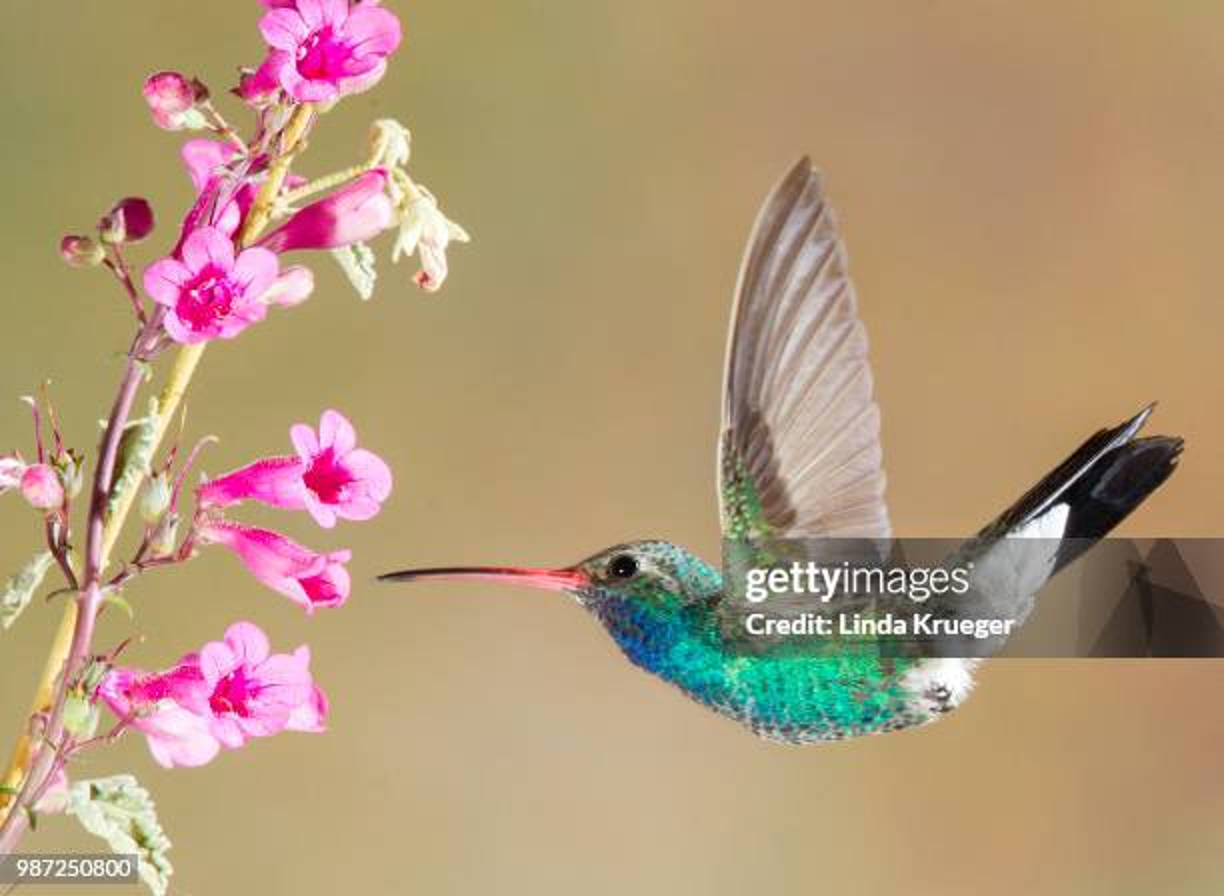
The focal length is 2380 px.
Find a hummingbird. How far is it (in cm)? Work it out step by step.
Pixel: (819, 495)
Edge pixels: (645, 669), (1149, 411)
Size in the image = sqrt((1149 - 645)^2 + (669 - 411)^2) = 566 px
Real size: about 5.6 cm
Depth = focal length * real size / size in the image = 2380 * 5.6 / 566 = 23.5 cm
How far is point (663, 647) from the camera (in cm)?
23.4
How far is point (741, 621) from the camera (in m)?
0.238
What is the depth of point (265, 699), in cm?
19.6
